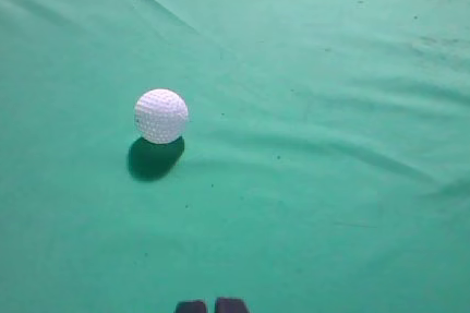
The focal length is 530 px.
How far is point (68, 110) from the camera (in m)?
0.439
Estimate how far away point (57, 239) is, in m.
0.356
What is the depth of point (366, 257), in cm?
32.4
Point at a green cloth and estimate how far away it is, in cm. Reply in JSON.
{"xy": [357, 190], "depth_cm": 35.7}
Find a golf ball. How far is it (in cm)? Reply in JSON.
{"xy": [160, 108], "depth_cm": 37.5}
